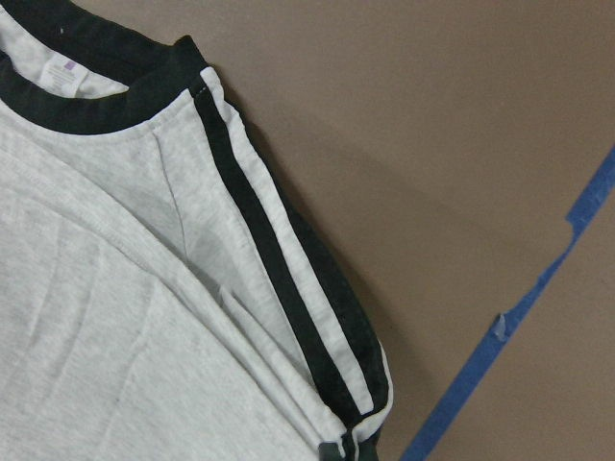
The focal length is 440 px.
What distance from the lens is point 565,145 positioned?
196 mm

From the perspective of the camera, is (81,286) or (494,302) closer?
(494,302)

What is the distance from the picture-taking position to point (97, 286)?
239mm

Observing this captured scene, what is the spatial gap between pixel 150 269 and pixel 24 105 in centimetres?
12.2

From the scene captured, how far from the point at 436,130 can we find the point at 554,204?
0.203ft

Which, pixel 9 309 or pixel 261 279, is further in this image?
pixel 9 309

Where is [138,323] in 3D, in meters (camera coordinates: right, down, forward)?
(-0.089, 0.049, 0.232)

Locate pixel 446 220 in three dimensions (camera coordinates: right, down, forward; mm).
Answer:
(64, -4, 207)

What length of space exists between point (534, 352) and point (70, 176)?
251mm

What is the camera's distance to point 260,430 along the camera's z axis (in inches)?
8.15

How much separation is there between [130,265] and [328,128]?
125mm

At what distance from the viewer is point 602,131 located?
0.19m

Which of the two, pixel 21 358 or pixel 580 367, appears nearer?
pixel 580 367

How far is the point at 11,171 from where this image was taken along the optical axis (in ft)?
0.83

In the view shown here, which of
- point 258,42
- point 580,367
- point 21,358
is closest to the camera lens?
point 580,367

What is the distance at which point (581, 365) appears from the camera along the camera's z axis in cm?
19.6

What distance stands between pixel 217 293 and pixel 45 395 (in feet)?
0.39

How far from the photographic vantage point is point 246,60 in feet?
0.74

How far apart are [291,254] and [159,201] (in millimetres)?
78

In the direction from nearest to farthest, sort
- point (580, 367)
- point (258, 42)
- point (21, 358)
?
point (580, 367) → point (258, 42) → point (21, 358)

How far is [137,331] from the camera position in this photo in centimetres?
23.2

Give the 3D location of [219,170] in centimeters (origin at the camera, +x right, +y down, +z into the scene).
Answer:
(-4.6, -3.0, 22.7)

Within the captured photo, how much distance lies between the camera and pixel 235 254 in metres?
0.22
